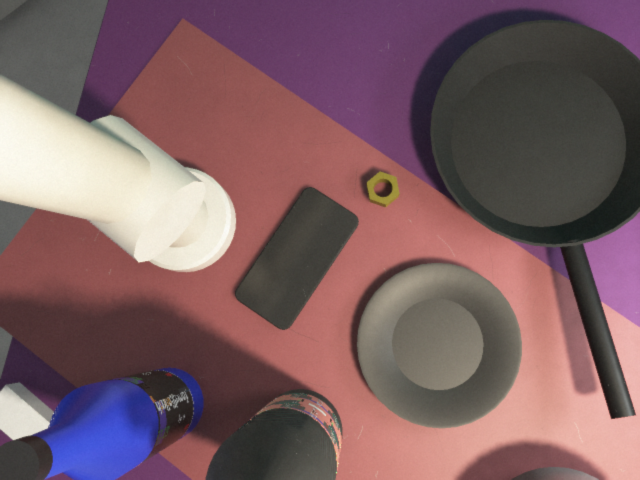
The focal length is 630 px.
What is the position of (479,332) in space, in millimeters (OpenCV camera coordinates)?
(167, 97, 655)

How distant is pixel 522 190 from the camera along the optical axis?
67.4cm

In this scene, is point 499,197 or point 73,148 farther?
point 499,197

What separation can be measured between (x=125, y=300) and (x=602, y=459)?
52.6cm

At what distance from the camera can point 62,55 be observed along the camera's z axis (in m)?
1.63

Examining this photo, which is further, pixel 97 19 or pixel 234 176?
pixel 97 19

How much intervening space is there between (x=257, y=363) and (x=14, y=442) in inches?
12.50

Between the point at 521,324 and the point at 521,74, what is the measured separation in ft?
0.90

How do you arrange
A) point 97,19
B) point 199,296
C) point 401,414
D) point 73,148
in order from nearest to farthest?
point 73,148
point 401,414
point 199,296
point 97,19

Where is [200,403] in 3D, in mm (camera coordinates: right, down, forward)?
(-125, 171, 655)

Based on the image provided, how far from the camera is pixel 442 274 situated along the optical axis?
2.151 feet

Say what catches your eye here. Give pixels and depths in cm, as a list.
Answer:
- nut [387, 180]: 67.3 cm
- pan [547, 153]: 67.7 cm
- phone [296, 258]: 67.3 cm
- plate [439, 345]: 65.6 cm

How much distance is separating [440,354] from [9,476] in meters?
0.42

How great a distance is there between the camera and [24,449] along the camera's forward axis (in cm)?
37.3

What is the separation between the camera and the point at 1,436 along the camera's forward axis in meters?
0.68

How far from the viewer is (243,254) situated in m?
0.69

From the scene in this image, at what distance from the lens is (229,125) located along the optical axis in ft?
2.32

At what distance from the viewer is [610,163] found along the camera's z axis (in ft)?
2.20
